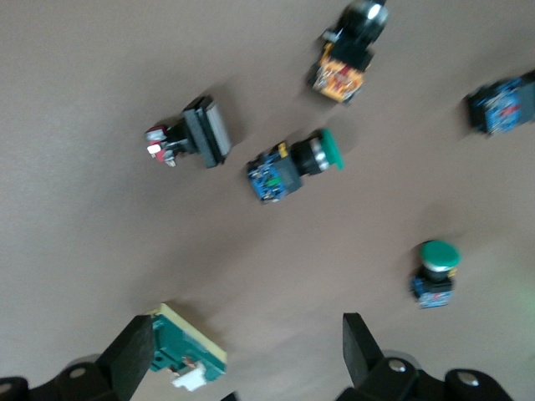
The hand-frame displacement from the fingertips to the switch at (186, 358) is 8.1 centimetres to the left, 14.0 centimetres down and 18.6 centimetres forward.
